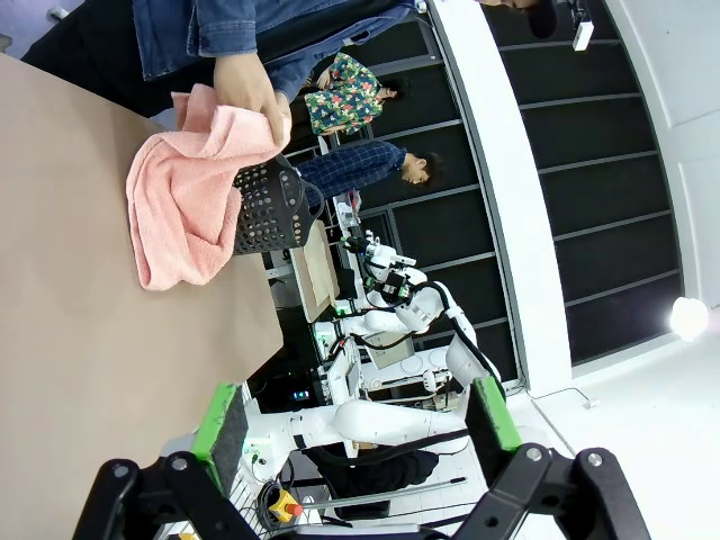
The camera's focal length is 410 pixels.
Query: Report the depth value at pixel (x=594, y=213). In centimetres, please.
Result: Around 439.9 centimetres
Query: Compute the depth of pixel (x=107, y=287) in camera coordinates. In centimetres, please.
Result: Around 51.1 centimetres
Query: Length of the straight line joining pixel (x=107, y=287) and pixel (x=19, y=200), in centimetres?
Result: Around 19.0 centimetres
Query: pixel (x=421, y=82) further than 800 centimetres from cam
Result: No
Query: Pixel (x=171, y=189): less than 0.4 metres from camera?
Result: No
